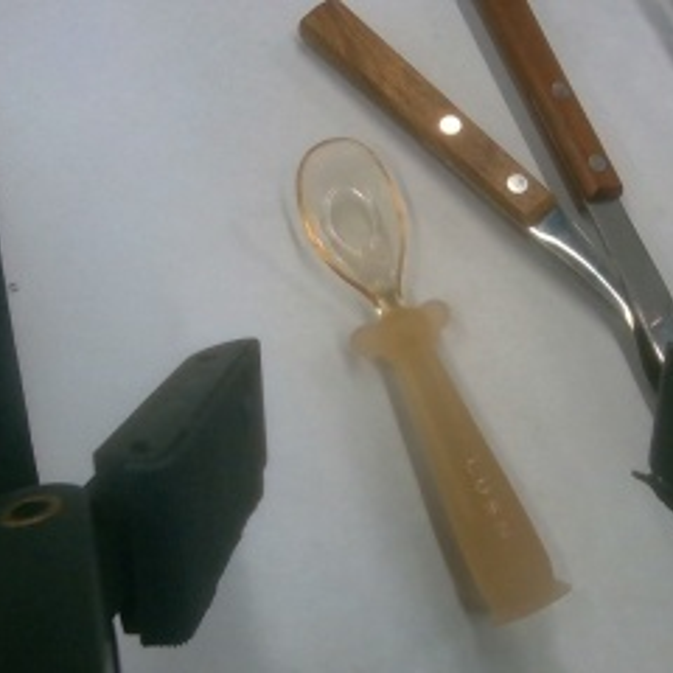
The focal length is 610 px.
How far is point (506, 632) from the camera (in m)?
0.148
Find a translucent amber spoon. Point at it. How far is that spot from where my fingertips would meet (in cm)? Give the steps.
Where the fingertips would meet: pixel (451, 372), depth ~ 11.2 cm
Translucent amber spoon: pixel (349, 194), depth ~ 18.2 cm
Ahead = object depth - fingertip depth = 18.2 - 11.2 = 7.0 cm
Right of the fingertips ~ -2.5 cm
Down from the fingertips ~ -4.9 cm
Total distance = sqrt(ahead**2 + right**2 + down**2) = sqrt(7.0**2 + (-2.5)**2 + (-4.9)**2) = 8.9 cm
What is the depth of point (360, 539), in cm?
15.2
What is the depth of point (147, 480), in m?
0.065
